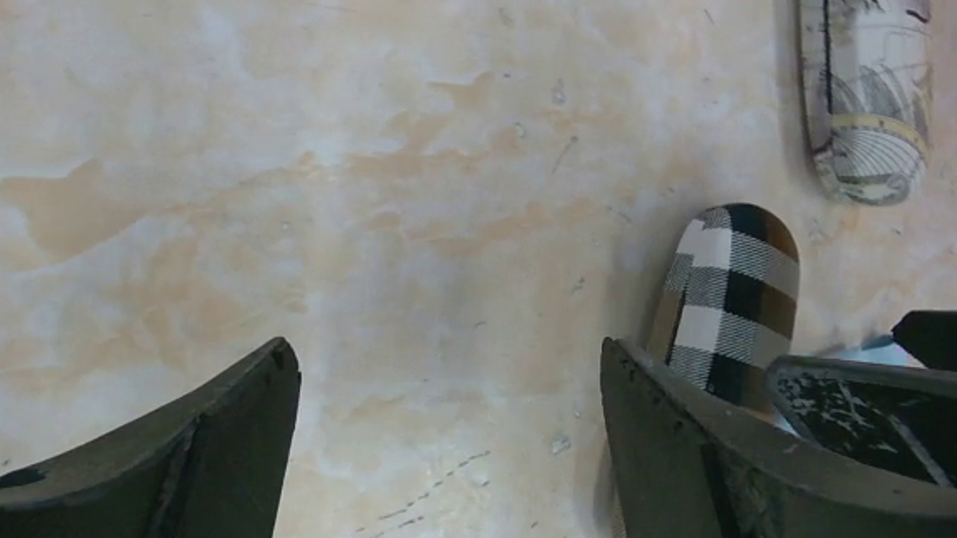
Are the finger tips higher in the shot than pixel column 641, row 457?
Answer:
Yes.
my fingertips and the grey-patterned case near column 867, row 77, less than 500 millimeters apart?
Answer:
Yes.
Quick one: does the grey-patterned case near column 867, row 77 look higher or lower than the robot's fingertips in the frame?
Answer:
Higher.
